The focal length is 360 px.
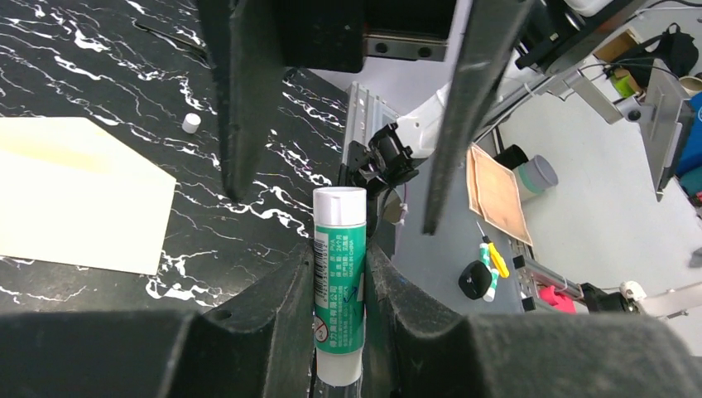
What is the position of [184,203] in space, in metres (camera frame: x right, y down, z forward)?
(-0.204, 0.001, 0.455)

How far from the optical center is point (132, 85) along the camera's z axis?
1.622 feet

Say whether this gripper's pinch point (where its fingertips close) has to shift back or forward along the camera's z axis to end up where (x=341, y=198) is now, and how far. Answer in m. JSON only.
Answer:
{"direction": "back", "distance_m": 0.026}

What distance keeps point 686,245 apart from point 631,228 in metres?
0.264

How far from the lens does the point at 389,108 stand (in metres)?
0.866

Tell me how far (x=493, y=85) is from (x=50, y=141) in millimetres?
472

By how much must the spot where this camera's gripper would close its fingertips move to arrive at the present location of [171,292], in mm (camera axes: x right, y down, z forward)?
(-190, 82, 247)

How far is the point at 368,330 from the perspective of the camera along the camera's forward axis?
120mm

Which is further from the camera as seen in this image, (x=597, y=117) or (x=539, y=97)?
(x=539, y=97)

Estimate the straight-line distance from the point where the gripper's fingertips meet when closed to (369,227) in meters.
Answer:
0.473

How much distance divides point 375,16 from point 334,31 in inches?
0.86

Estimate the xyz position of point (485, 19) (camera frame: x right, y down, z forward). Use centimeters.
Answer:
(4.2, -5.4, 10.5)

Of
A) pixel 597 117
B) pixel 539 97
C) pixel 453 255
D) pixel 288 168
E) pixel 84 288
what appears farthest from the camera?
pixel 539 97

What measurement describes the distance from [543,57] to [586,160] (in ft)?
8.249

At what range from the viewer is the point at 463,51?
10.9 centimetres

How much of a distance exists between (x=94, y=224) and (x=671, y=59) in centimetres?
336.9

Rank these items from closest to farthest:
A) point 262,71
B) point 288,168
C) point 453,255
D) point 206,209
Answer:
1. point 262,71
2. point 206,209
3. point 288,168
4. point 453,255

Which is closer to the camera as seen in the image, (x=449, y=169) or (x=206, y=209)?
(x=449, y=169)

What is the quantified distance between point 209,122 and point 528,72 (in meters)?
0.443

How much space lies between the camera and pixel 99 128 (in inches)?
17.13

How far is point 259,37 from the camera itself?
0.135 metres

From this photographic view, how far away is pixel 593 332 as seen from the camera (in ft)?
0.107

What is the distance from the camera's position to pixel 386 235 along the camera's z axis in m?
0.645

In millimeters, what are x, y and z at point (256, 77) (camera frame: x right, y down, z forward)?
(-34, -48, 136)

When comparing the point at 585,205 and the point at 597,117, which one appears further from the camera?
the point at 597,117

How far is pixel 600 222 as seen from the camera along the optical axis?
88.30 inches

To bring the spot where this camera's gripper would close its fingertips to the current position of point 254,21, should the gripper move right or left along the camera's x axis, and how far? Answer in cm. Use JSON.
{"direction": "left", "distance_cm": 3.0}
